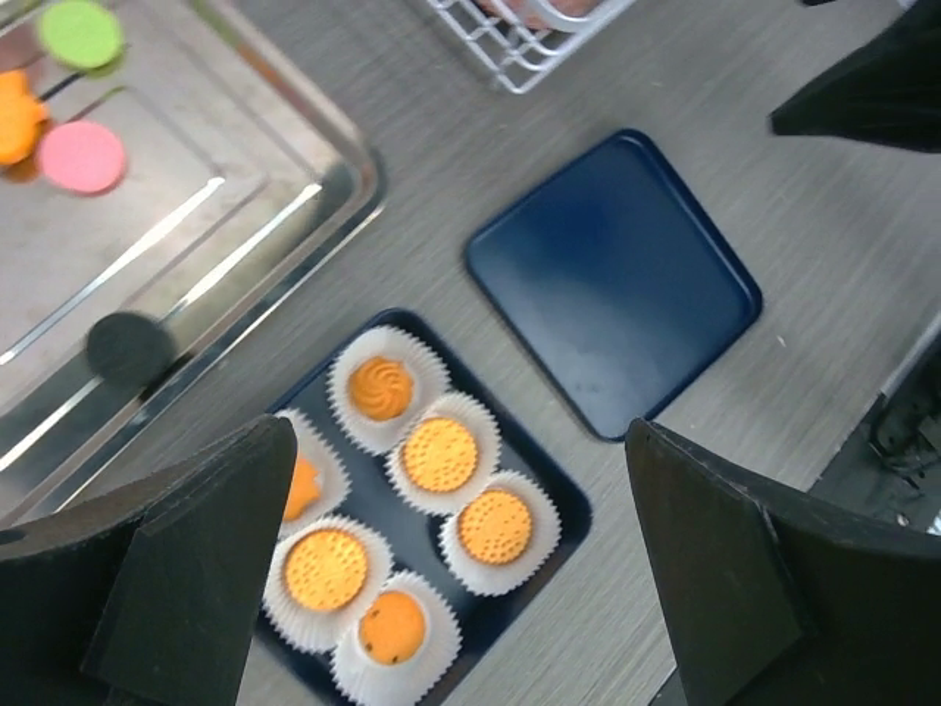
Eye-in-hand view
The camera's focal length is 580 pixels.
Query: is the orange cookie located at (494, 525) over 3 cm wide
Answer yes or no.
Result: Yes
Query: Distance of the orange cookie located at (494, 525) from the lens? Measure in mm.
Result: Looks like 376 mm.
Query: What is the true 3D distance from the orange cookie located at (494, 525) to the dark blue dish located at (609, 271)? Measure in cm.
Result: That's roughly 20.4 cm.
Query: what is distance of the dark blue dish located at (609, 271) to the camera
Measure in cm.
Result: 43.5 cm.
